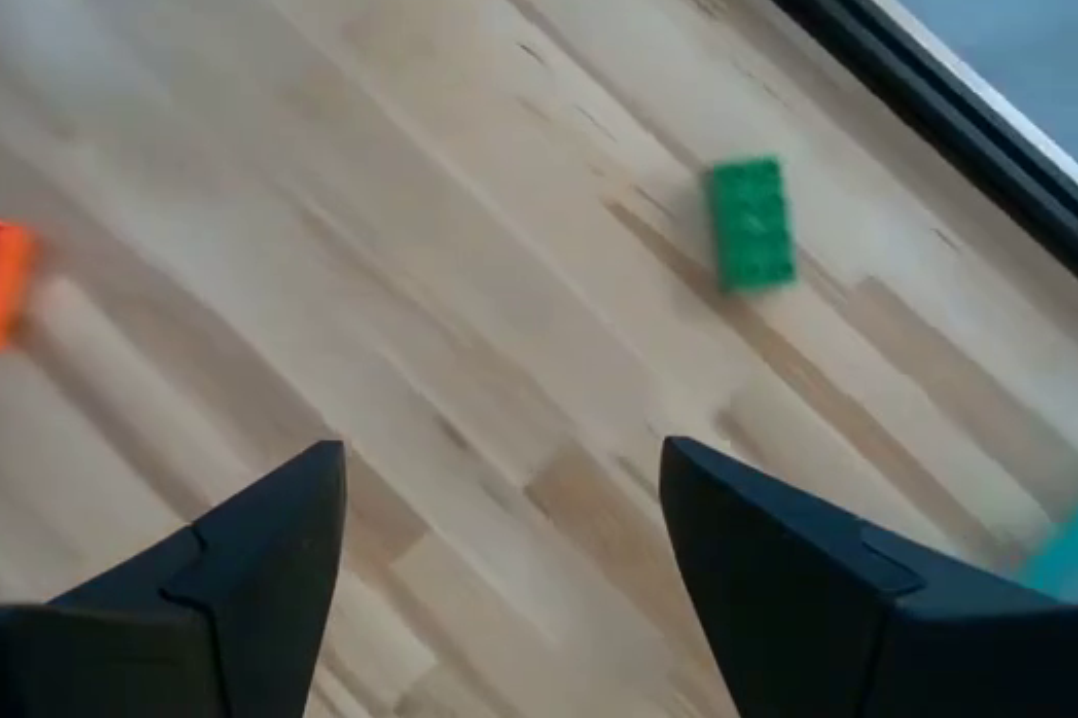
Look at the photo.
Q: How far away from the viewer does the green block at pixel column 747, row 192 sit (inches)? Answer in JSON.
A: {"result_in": 12.6}
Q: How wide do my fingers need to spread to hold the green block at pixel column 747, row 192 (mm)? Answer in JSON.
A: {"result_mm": 33}
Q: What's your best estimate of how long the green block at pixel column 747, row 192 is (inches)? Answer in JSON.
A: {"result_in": 2.4}
